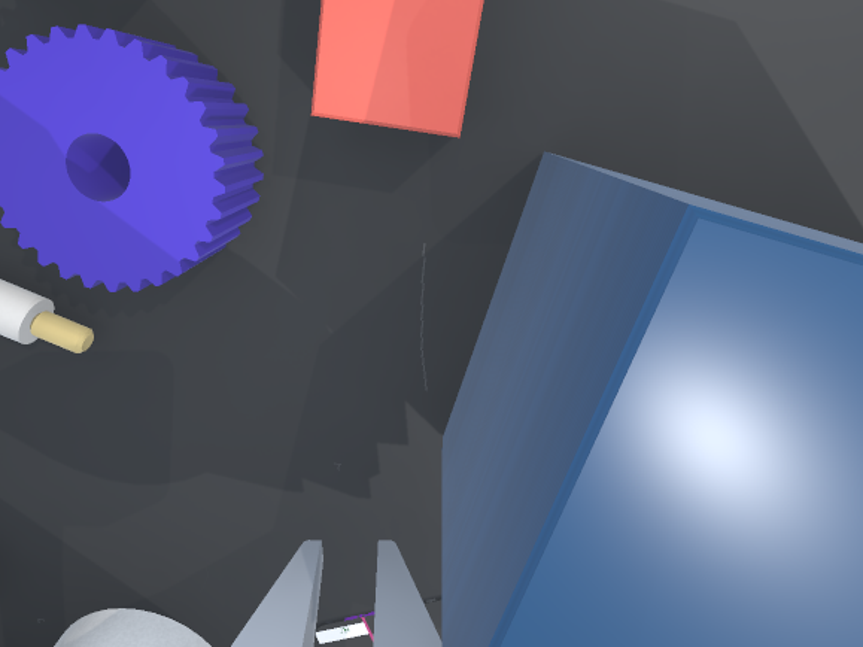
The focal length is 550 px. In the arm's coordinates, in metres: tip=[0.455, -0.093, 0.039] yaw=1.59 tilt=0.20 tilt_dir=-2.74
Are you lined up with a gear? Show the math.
Gear: at (88, 170)
Spot straight below the gripper: (359, 508)
Gap right in the picture: about -0.043 m
Gap up in the picture: about 0.077 m
Picture right, in the arm's axes = (cos(yaw), sin(yaw)) = (cos(1.59), sin(1.59)) = (-0.019, 1.000)
Picture up, in the arm's axes = (-sin(yaw), cos(yaw)) = (-1.000, -0.019)
Move = gap right * picture right + gap up * picture up = -0.043 * (-0.019, 1.000) + 0.077 * (-1.000, -0.019) = (-0.076, -0.044) m
Target = tip + move = (0.455, -0.093) + (-0.076, -0.044) = (0.379, -0.137) m
Distance to move = sqrt((-0.076)^2 + (-0.044)^2) = 0.088 m
Lined up (within 0.02 m)? 0.088 >= 0.02, so no
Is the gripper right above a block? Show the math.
Block: at (400, 27)
Spot straight below the gripper: (359, 508)
Gap right in the picture: about 0.010 m
Gap up in the picture: about 0.097 m
Picture right, in the arm's axes = (cos(yaw), sin(yaw)) = (cos(1.59), sin(1.59)) = (-0.019, 1.000)
Picture up, in the arm's axes = (-sin(yaw), cos(yaw)) = (-1.000, -0.019)
Move = gap right * picture right + gap up * picture up = 0.010 * (-0.019, 1.000) + 0.097 * (-1.000, -0.019) = (-0.097, 0.008) m
Target = tip + move = (0.455, -0.093) + (-0.097, 0.008) = (0.358, -0.085) m
Distance to move = sqrt((-0.097)^2 + 0.008^2) = 0.097 m
Lined up (within 0.02 m)? 0.097 >= 0.02, so no
